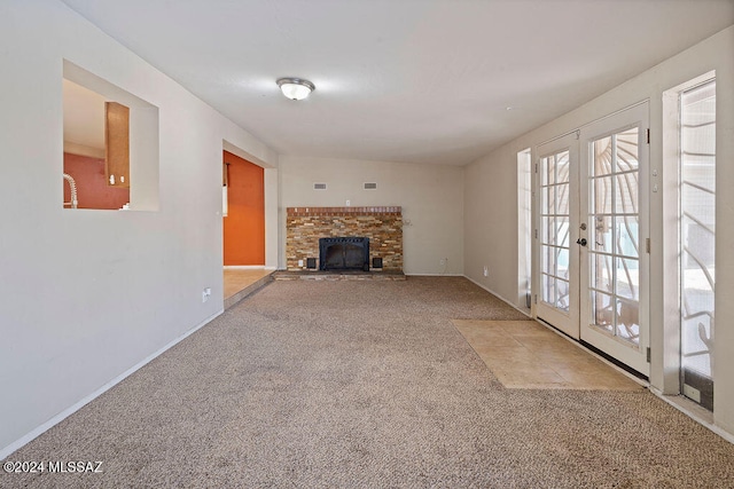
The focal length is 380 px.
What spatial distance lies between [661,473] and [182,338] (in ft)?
11.5

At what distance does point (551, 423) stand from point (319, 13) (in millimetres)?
2562

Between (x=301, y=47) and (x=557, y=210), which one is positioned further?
(x=557, y=210)

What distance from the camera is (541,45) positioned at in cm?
231

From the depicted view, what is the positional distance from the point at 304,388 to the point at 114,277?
4.90 feet

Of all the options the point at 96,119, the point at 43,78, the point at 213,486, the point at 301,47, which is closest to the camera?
the point at 213,486

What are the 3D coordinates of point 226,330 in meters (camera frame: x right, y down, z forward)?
(-1.41, 0.86, 3.85)

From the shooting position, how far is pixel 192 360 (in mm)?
3018

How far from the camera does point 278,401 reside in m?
2.34

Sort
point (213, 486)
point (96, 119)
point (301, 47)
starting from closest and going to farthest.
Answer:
point (213, 486)
point (301, 47)
point (96, 119)

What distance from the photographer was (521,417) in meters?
2.14

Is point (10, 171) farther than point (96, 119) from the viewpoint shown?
No

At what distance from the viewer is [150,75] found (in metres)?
2.95

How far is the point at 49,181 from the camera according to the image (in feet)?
6.78

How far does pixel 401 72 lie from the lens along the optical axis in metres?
2.89

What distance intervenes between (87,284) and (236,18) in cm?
183

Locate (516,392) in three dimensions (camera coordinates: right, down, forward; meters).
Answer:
(0.96, 0.95, 2.46)

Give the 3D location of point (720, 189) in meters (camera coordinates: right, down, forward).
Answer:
(1.89, -0.29, 2.04)

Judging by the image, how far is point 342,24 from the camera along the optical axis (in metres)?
2.20

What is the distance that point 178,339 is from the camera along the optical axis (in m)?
3.44

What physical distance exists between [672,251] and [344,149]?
4.89 m

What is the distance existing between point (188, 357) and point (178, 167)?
65.3 inches
